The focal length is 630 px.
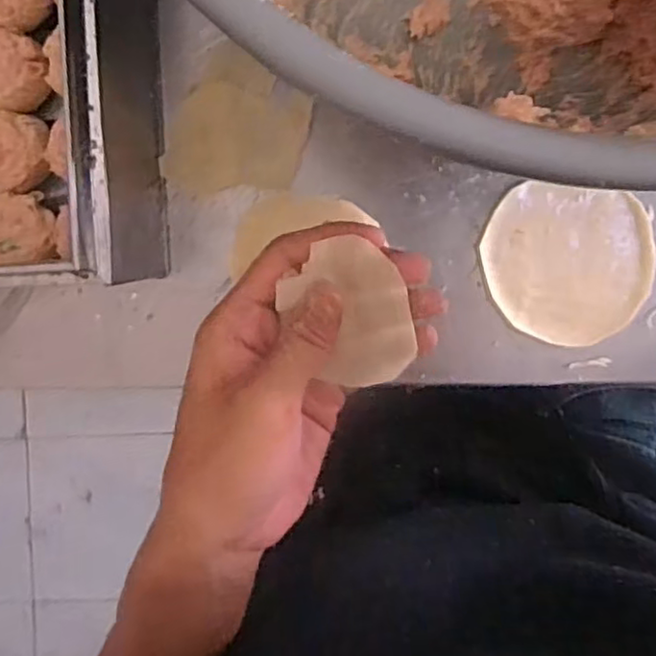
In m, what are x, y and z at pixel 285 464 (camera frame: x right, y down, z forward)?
(-0.017, 0.053, 0.272)

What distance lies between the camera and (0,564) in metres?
1.268

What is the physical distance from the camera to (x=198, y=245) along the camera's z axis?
34.1cm

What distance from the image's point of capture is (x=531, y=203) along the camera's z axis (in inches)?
12.92

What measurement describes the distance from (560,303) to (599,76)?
4.71 inches

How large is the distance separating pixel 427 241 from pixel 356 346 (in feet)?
0.270

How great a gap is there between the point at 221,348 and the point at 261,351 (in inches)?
0.69

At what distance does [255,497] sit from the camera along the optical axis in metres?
0.269

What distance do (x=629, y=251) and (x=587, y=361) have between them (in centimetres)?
6.3

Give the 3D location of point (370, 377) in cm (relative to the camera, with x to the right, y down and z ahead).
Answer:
(2.0, 2.0, 29.6)

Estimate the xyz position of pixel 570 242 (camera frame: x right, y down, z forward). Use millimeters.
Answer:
(129, -48, 331)

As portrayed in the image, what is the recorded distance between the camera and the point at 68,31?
0.797ft

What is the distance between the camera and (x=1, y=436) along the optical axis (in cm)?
124.1

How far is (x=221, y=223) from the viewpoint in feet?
1.105

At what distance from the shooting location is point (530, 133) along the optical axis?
6.53 inches

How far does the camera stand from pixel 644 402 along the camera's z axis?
50.1cm

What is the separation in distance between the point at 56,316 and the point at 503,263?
0.247m
